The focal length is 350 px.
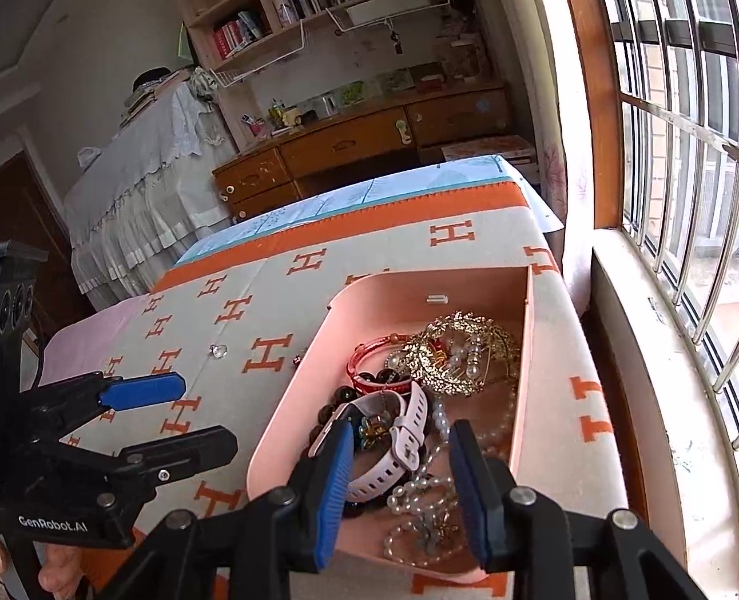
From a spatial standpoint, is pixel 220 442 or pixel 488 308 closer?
pixel 220 442

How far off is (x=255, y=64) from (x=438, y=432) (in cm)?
175.3

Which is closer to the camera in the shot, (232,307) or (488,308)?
(488,308)

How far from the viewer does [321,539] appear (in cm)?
6.5

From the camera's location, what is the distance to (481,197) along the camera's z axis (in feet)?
1.320

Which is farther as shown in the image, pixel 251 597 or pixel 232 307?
pixel 232 307

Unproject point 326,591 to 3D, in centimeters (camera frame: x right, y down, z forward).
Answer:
(-2.6, 14.8, 13.3)

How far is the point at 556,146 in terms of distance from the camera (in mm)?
604

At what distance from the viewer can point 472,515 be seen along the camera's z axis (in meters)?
0.071

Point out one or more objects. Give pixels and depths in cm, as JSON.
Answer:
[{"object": "watch", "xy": [398, 443], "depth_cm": 15.0}]

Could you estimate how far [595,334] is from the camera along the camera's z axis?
0.861 metres

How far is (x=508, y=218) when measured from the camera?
0.344 meters

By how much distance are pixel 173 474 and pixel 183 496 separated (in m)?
0.143

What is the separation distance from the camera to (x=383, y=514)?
0.158m

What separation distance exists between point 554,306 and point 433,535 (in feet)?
0.588

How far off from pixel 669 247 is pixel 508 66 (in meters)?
0.760

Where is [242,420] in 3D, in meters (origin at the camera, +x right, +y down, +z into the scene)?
(-0.102, 0.093, 0.253)

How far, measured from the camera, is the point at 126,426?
30.9 cm
